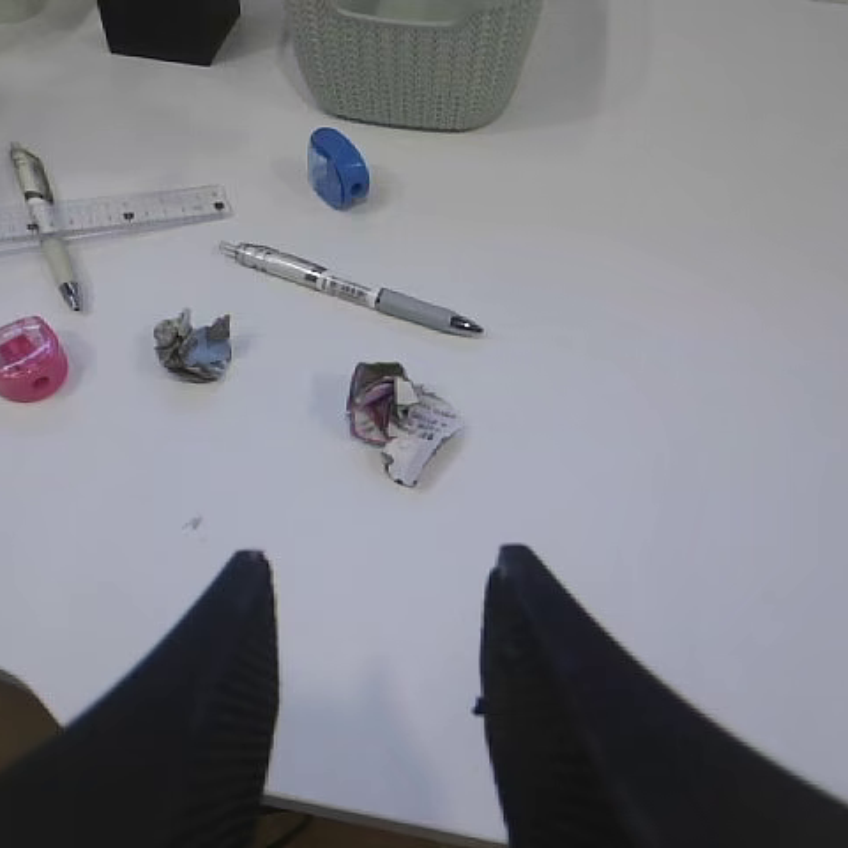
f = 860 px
<question>In the camera image, with column numbers increasing leftward, does the translucent pink plastic sharpener have a larger or smaller column number than the gripper?</question>
<answer>larger</answer>
<question>Relative to the translucent pink plastic sharpener, is the camera's pointing error a leftward one?</question>
<answer>no</answer>
